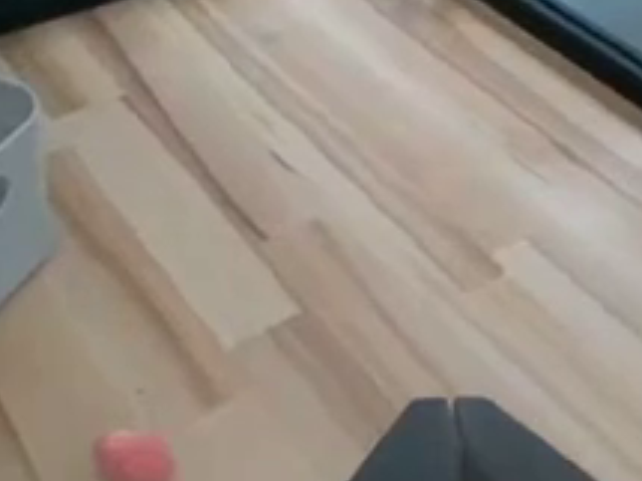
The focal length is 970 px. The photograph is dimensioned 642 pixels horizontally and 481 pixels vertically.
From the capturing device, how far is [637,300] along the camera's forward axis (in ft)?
1.492

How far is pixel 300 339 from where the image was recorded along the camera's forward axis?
0.438m

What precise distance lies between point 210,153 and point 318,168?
0.060 meters

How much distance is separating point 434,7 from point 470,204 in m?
0.201

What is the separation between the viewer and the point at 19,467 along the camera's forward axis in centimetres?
39.1

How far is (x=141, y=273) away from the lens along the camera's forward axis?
18.50 inches

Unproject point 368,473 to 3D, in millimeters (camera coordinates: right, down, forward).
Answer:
(4, 20, 84)

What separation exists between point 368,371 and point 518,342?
7.0 cm

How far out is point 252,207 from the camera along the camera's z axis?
504mm

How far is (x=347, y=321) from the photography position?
0.447 m

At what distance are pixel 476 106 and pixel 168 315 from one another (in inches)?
9.10

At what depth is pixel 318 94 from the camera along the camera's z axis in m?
0.579

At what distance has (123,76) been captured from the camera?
1.945ft

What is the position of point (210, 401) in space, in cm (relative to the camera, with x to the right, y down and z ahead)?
(-4.6, 6.9, 41.3)

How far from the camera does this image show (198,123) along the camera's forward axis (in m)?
0.559

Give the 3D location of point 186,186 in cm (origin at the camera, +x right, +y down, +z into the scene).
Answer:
(-7.0, -2.8, 51.7)
